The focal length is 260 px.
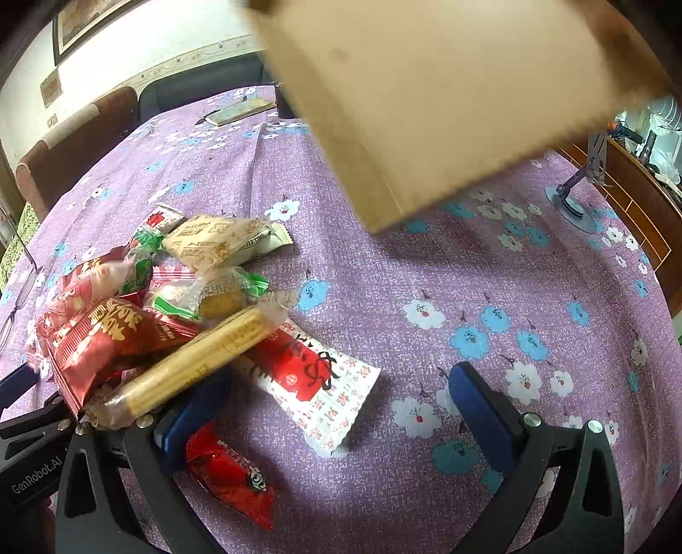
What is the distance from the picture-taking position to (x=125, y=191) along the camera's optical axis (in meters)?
0.222

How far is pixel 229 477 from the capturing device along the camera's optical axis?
0.238ft

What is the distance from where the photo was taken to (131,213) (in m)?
0.195

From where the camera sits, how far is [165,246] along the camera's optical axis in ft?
0.480

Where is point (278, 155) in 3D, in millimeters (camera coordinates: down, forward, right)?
(-131, 233, -61)

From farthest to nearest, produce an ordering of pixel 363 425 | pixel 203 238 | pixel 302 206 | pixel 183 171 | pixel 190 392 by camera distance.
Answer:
pixel 183 171 → pixel 302 206 → pixel 203 238 → pixel 363 425 → pixel 190 392

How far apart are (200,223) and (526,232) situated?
248 mm

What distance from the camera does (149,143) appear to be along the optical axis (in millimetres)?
325

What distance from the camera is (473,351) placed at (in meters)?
0.120

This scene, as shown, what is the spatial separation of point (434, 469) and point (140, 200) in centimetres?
32.5

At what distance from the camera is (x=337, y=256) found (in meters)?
0.156

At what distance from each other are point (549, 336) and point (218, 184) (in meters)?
0.285

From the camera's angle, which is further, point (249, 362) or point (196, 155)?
point (196, 155)

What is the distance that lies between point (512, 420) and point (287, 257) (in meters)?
0.141

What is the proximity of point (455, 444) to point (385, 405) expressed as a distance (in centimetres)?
3.9

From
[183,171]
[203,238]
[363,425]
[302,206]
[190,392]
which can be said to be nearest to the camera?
[190,392]

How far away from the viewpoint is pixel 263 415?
0.336ft

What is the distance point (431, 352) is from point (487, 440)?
0.057 meters

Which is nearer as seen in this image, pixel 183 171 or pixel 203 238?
pixel 203 238

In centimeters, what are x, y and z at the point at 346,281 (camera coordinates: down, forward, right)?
(-0.3, 14.5, 0.4)

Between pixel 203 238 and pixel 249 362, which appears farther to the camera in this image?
pixel 203 238

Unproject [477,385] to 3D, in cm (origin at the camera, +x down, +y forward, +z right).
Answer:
(3.8, 8.6, 5.3)

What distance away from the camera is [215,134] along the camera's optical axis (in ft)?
0.993
